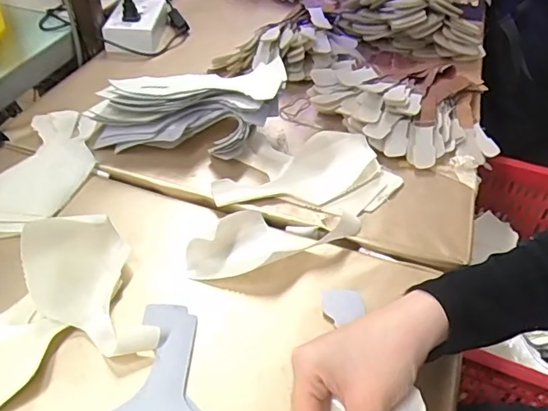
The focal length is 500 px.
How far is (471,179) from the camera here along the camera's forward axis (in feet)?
1.791

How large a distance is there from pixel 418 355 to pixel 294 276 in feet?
0.502

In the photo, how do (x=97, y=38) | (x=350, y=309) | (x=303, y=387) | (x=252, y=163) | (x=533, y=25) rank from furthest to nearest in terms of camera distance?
(x=533, y=25) > (x=97, y=38) > (x=252, y=163) > (x=350, y=309) > (x=303, y=387)

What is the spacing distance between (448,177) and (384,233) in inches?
4.66

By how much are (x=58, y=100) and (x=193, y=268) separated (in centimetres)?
36.9

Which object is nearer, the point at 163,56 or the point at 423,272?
the point at 423,272

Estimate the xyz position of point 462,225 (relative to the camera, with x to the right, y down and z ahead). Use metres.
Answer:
(0.185, 0.020, 0.491)

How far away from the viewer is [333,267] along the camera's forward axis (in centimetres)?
45.8

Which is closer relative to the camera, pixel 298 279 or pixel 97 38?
pixel 298 279

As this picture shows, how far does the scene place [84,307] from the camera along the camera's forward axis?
1.326 feet

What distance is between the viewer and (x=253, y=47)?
66.1 cm

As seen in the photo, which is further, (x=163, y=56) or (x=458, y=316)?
(x=163, y=56)

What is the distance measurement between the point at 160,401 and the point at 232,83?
0.349 meters

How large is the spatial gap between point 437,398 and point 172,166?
1.123ft

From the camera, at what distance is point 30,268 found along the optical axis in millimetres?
398

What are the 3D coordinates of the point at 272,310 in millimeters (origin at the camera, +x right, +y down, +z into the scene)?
(-1, 88, 421)

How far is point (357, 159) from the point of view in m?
0.548

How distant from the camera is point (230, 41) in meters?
0.794

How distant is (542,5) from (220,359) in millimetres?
846

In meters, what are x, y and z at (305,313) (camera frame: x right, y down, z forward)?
(0.027, 0.091, 0.419)

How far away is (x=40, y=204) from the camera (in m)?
0.488

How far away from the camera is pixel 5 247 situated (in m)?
0.454

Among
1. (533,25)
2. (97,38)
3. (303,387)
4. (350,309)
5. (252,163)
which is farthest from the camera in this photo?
(533,25)
